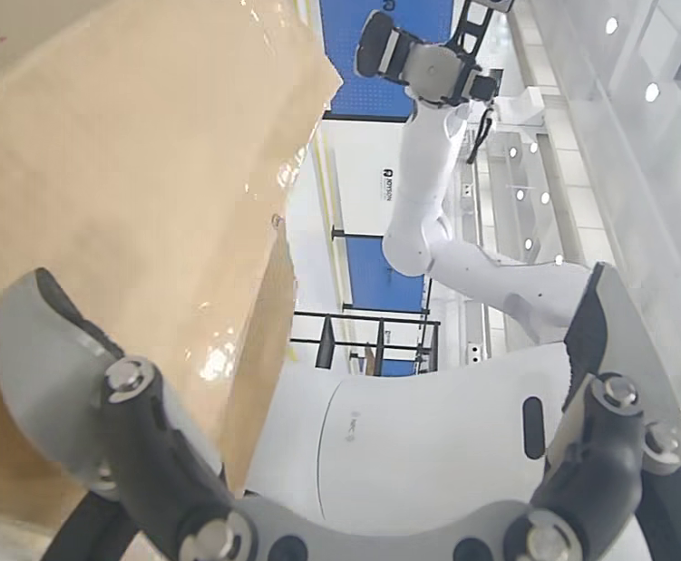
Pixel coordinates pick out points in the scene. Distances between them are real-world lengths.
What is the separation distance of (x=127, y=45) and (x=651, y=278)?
5475 millimetres

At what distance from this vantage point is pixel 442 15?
2697 millimetres

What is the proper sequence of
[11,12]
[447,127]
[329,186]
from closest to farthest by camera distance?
[11,12], [447,127], [329,186]

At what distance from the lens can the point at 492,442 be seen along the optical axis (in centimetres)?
49.6

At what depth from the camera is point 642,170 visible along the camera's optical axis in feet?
15.244

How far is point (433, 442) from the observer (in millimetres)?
529

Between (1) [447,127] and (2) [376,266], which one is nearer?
(1) [447,127]

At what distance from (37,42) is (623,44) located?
21.477 ft

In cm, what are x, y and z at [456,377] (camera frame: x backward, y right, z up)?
(-57.5, 15.4, -12.9)

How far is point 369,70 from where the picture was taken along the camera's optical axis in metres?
0.400

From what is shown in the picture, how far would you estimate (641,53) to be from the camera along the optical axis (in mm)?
4581

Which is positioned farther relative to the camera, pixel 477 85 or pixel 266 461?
pixel 266 461

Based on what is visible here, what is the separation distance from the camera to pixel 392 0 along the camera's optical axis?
8.749ft

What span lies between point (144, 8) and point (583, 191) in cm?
615.7

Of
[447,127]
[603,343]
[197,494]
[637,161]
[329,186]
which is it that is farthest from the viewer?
[637,161]

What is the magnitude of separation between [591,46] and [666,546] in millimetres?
7129

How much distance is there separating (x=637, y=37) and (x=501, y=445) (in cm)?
609.7

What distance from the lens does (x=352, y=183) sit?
3895 mm

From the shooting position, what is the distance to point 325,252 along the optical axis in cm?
422.9

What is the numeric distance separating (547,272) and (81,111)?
0.628 meters

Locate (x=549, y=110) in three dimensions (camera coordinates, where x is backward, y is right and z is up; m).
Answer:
(-5.818, 2.995, 2.451)

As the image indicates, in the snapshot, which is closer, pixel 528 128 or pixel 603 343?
pixel 603 343

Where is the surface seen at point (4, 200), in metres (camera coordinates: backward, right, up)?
(-0.119, -0.089, 0.021)
